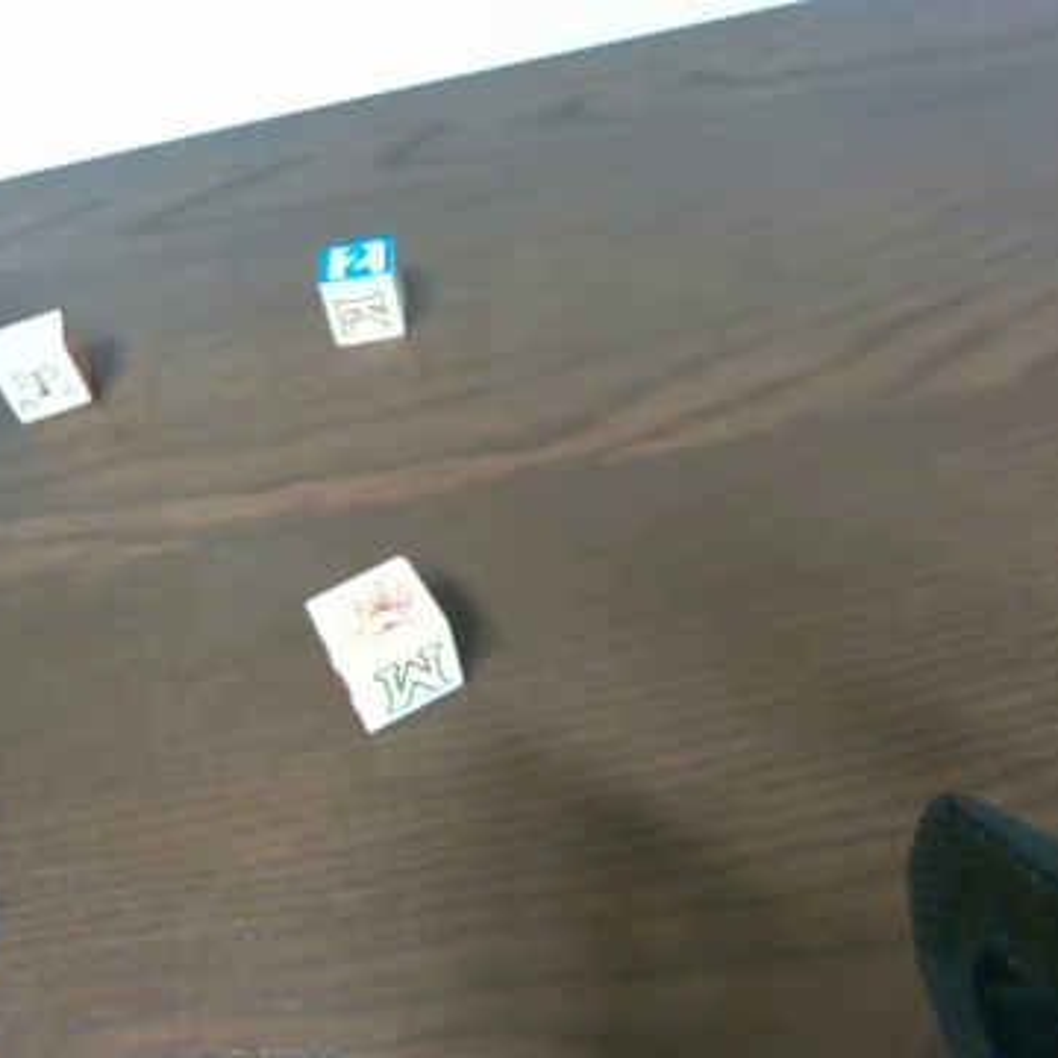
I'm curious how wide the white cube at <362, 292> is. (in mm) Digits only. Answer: 30
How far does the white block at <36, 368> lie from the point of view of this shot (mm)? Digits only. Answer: 376
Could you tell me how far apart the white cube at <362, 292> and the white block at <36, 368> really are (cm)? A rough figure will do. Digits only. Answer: 13
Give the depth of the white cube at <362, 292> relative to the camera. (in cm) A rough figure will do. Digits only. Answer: 37
